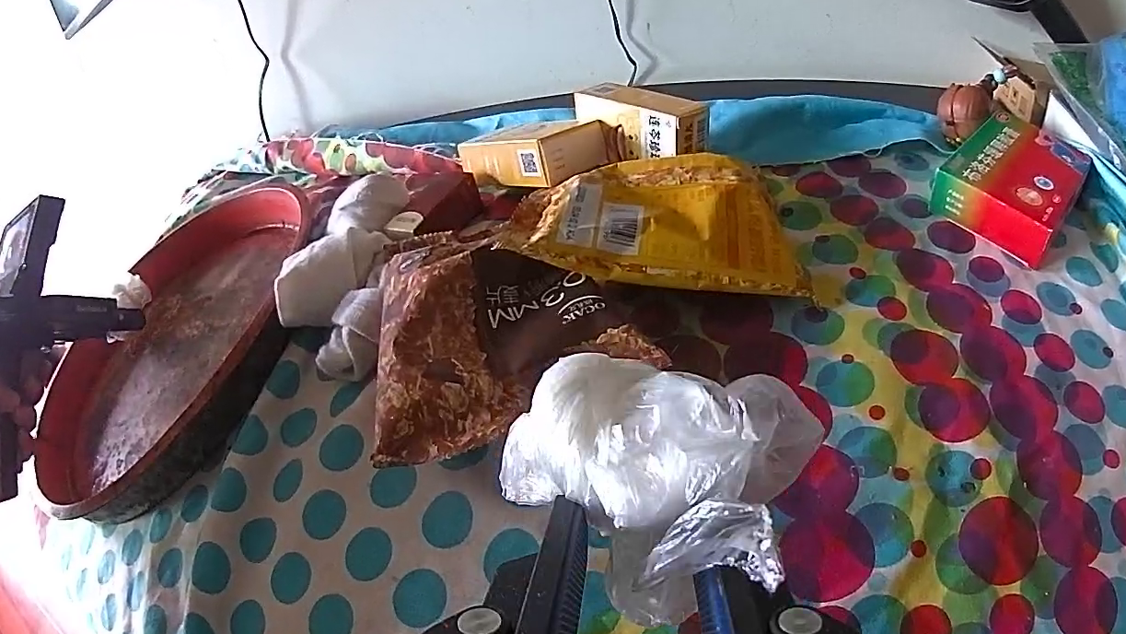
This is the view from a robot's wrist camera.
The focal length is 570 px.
Q1. Which one is closer to the lens, the yellow packet at (694, 219) or the polka-dot cloth at (1021, 486), in this image?
A1. polka-dot cloth

Q2. Guess how far the red-green box at (1011, 182) is from the lens. In centimetres, please. Digits only.
A2. 24.6

